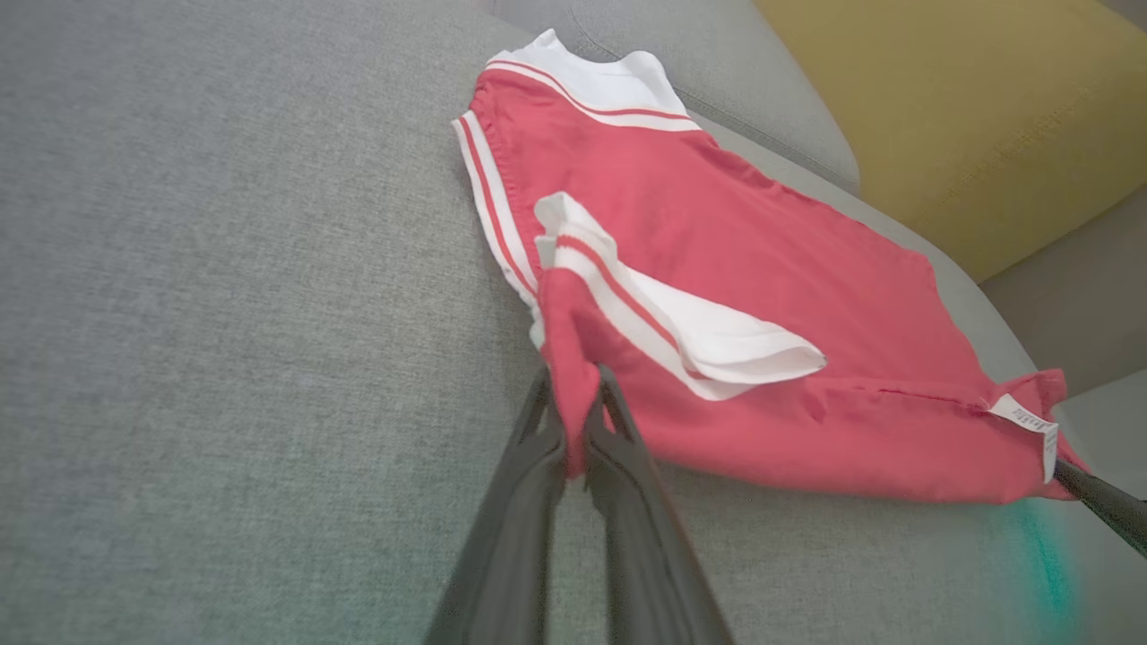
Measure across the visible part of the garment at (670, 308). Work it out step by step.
Physical size ≈ 28.6 cm
Opposite edges: (463, 154), (929, 501)
Size in the image = √((929 - 463)² + (501 - 154)²) = 581 px
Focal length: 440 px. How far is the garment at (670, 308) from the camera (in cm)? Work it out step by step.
Distance from the camera = focal length · physical size / size in the image = 440 · 28.6 / 581 = 21.7 cm
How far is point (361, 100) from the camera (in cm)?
19.4
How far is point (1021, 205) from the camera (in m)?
0.631
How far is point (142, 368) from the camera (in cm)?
11.3
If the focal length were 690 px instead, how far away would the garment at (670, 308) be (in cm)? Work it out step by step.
Distance from the camera = focal length · physical size / size in the image = 690 · 28.6 / 581 = 34.0 cm
